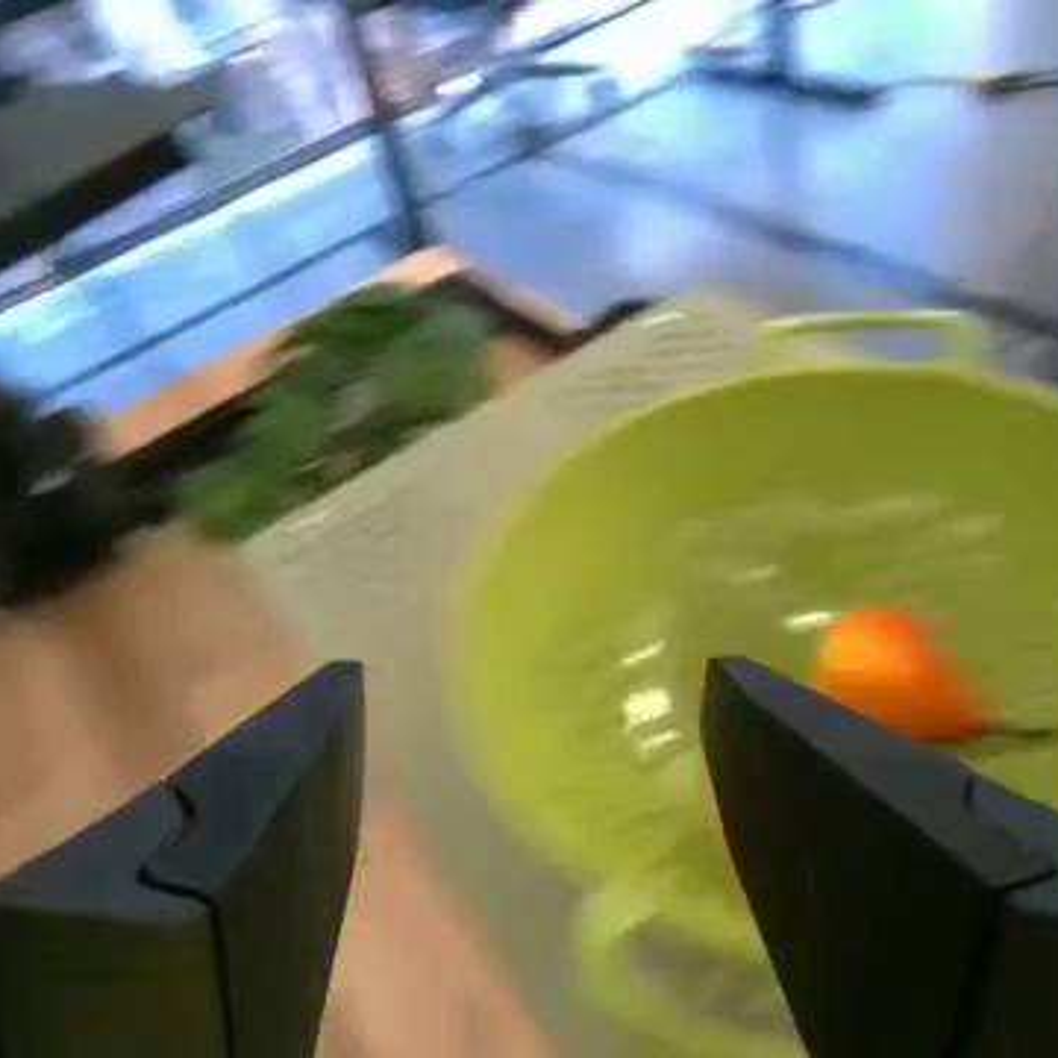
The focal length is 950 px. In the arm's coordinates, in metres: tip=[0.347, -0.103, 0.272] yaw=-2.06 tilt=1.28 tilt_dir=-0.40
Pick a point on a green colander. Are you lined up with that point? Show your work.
Green colander: pixel (830, 486)
Spot straight below the gripper: below the picture
Error right in the picture ≈ 0.060 m
Error up in the picture ≈ 0.115 m
Picture right, in the arm's axes = (cos(yaw), sin(yaw)) = (cos(-2.06), sin(-2.06)) = (-0.470, -0.883)
Picture up, in the arm's axes = (-sin(yaw), cos(yaw)) = (0.883, -0.470)
Move = error right · picture right + error up · picture up = 0.060 · (-0.470, -0.883) + 0.115 · (0.883, -0.470) = (0.073, -0.107) m
Target = tip + move = (0.347, -0.103) + (0.073, -0.107) = (0.420, -0.210) m
Distance to move = √(0.073² + (-0.107)²) = 0.130 m
Lined up (within 0.02 m)? 0.130 ≥ 0.02, so no
